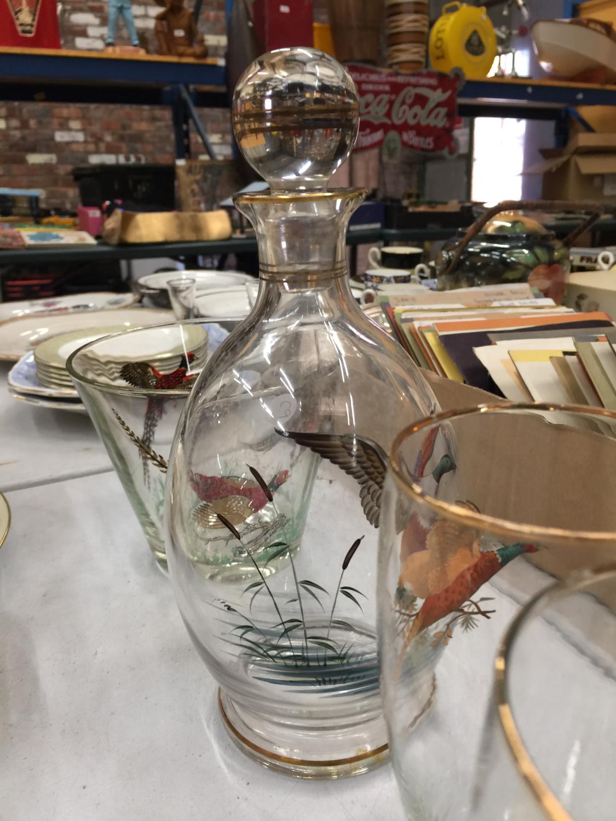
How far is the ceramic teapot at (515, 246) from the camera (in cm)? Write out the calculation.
Endpoints: (438, 286), (615, 205)
Physical span ≈ 21.4 cm
Span in the image = √((615 - 438)² + (286 - 205)²) = 195 px
Focal length ≈ 680 px
Depth = focal length × physical span / span in the image = 680 × 21.4 / 195 = 74.6 cm
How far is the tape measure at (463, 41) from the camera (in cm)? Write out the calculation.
Endpoints: (465, 3), (466, 80)
Physical span ≈ 22.8 cm
Span in the image = √((466 - 465)² + (80 - 3)²) = 77 px
Depth = focal length × physical span / span in the image = 680 × 22.8 / 77 = 201.4 cm
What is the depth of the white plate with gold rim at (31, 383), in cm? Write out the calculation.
Endpoints: (22, 357), (75, 401)
Physical span ≈ 5.8 cm
Span in the image = √((75 - 22)² + (401 - 357)²) = 69 px
Depth = focal length × physical span / span in the image = 680 × 5.8 / 69 = 57.2 cm
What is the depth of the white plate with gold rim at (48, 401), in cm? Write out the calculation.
Endpoints: (11, 396), (85, 408)
Physical span ≈ 6.1 cm
Span in the image = √((85 - 11)² + (408 - 396)²) = 75 px
Depth = focal length × physical span / span in the image = 680 × 6.1 / 75 = 55.3 cm
